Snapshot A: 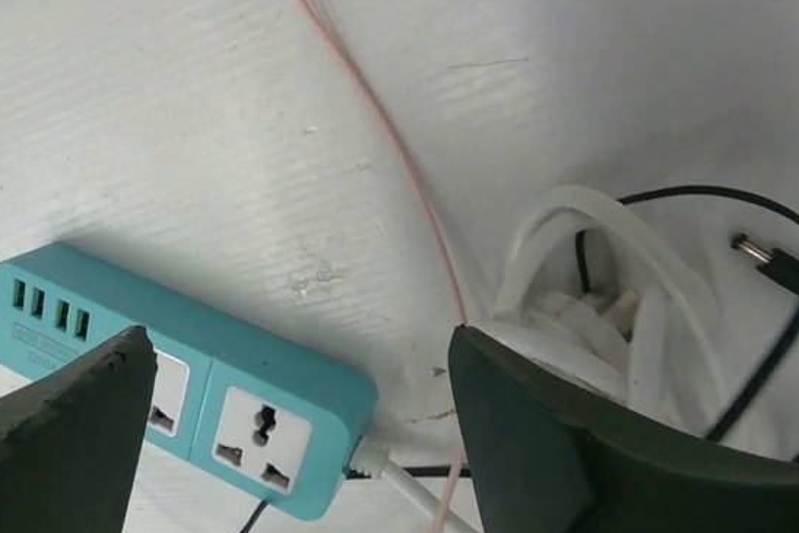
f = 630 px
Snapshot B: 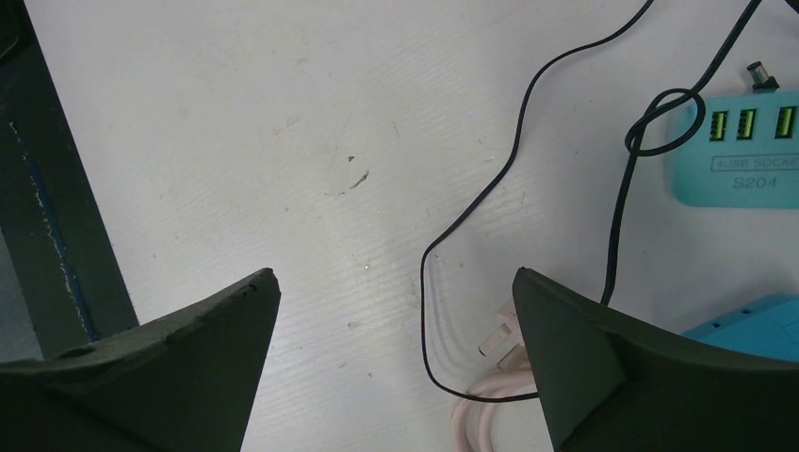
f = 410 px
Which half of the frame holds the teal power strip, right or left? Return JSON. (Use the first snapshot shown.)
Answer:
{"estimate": "left"}
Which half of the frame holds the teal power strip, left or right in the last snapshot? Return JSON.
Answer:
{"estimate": "right"}
